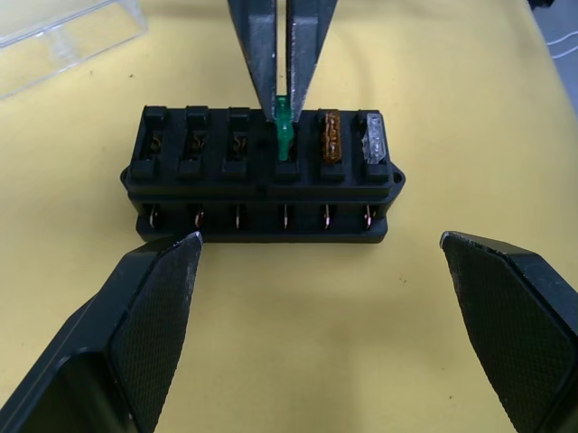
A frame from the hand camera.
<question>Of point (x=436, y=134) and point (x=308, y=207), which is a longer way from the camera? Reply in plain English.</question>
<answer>I think point (x=436, y=134).</answer>
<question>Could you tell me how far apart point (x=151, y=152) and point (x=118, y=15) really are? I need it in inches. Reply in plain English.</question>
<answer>~5.1 inches</answer>
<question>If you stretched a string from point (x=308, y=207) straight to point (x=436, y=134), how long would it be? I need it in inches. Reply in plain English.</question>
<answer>Straight line: 3.2 inches.</answer>
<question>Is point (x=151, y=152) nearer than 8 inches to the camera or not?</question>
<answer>Yes.</answer>
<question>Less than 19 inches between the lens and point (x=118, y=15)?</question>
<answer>Yes.</answer>
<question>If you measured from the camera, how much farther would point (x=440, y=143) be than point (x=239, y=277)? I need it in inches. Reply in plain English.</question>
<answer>The gap is 1.2 inches.</answer>
